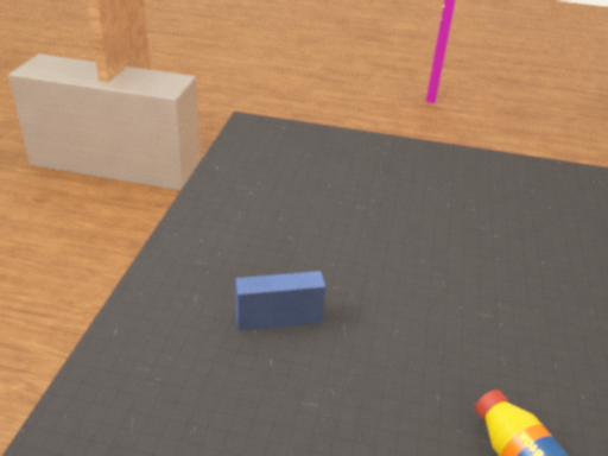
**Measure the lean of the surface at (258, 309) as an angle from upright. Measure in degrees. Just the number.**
0

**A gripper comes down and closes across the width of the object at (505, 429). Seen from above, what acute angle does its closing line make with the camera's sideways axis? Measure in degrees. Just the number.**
27

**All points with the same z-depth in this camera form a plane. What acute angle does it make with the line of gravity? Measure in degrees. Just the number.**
37

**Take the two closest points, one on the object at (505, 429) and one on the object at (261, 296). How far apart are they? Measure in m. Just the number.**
0.191

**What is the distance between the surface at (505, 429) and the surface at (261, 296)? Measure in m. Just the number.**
0.272

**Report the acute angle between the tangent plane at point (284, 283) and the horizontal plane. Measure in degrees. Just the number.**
1

